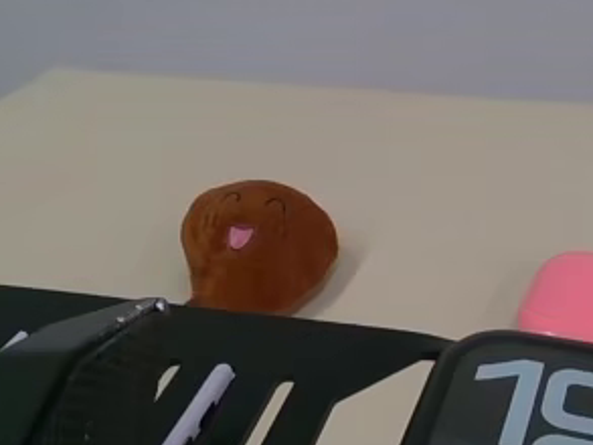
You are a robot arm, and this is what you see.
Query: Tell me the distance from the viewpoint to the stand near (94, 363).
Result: 7.9 centimeters
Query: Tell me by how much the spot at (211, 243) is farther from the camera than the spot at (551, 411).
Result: 32.4 centimeters
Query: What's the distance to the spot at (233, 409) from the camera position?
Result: 12.9 centimeters
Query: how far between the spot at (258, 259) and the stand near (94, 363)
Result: 32.9 centimeters
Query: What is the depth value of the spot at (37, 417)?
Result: 6.8 centimeters
